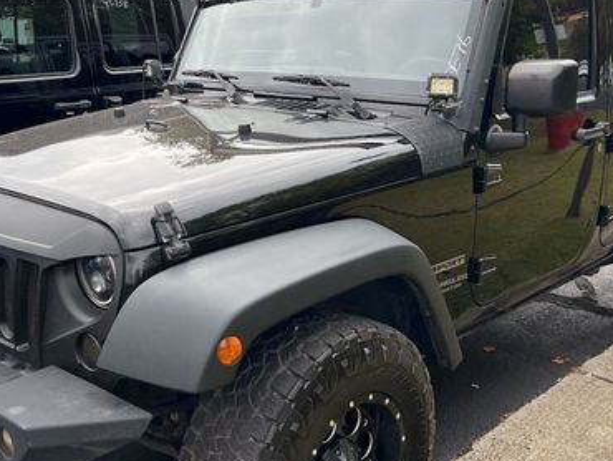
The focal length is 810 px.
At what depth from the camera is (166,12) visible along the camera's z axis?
20.2ft

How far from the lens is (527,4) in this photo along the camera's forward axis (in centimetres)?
329

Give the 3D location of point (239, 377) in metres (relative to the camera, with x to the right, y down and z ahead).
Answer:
(-0.18, 0.40, 2.19)

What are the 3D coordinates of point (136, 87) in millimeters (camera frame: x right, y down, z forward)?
(-1244, -1048, 5885)

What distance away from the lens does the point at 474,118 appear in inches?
119

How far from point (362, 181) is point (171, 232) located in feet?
2.45

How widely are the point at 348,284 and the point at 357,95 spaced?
112 cm

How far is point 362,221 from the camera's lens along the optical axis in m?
2.60

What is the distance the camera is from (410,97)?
3091 millimetres

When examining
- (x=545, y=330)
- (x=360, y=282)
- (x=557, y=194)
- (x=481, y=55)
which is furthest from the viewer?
(x=545, y=330)

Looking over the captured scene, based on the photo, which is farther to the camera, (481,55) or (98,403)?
(481,55)

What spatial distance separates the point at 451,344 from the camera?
2.76m

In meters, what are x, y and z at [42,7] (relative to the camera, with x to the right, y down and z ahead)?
(-1.78, -1.50, 5.40)

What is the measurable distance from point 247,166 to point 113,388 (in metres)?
0.77

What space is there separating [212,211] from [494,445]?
5.88 feet

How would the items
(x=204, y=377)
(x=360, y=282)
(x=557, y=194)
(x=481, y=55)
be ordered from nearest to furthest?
(x=204, y=377), (x=360, y=282), (x=481, y=55), (x=557, y=194)

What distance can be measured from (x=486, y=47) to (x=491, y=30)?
0.07 meters

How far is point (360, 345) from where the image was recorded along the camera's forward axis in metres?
2.30

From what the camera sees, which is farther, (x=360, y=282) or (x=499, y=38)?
(x=499, y=38)

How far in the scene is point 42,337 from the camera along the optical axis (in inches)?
90.2

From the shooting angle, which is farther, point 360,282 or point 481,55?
point 481,55

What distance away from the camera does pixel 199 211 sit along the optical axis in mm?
2253

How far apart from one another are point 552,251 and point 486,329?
4.12 feet
